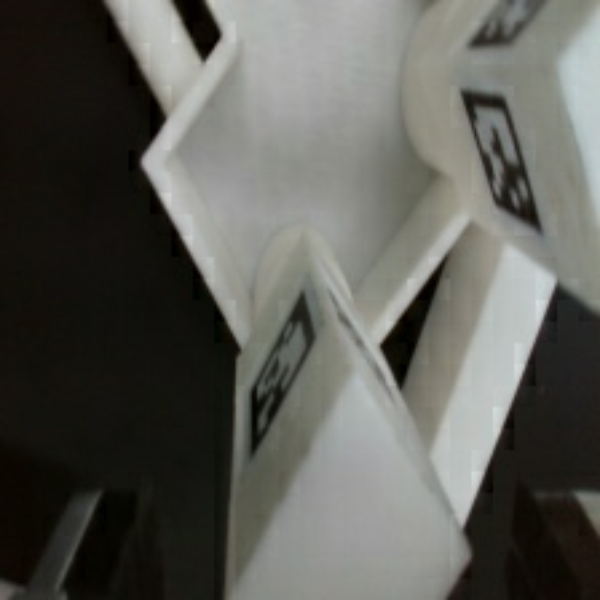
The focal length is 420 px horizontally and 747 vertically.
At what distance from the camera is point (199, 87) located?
12.1 centimetres

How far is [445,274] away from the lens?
0.536ft

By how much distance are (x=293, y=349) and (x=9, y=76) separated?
0.377 ft

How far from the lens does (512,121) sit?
89 millimetres

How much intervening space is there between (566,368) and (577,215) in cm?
12.2

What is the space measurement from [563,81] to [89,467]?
0.167 m

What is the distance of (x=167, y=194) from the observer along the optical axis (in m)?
0.123

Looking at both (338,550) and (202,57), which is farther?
(202,57)

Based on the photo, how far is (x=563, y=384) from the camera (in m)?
0.183

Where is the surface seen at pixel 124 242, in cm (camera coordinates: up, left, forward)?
(1.1, 6.4, 15.2)

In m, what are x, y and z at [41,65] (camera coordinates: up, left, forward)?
(0.043, 0.087, 0.140)

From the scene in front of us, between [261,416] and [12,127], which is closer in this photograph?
[261,416]

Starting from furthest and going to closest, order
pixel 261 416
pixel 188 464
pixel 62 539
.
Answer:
pixel 188 464 → pixel 261 416 → pixel 62 539

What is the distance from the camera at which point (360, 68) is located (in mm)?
150

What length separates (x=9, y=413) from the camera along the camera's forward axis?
15.7cm

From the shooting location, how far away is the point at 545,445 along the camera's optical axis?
187 mm

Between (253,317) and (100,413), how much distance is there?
66mm

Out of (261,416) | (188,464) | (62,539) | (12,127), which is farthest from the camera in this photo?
(188,464)

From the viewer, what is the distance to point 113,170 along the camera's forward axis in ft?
0.484

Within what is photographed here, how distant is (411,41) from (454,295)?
5.3cm

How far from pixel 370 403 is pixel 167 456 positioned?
12.1 cm

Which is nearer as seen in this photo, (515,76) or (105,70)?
(515,76)

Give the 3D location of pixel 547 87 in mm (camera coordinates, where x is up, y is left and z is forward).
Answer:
(21, -43, 74)
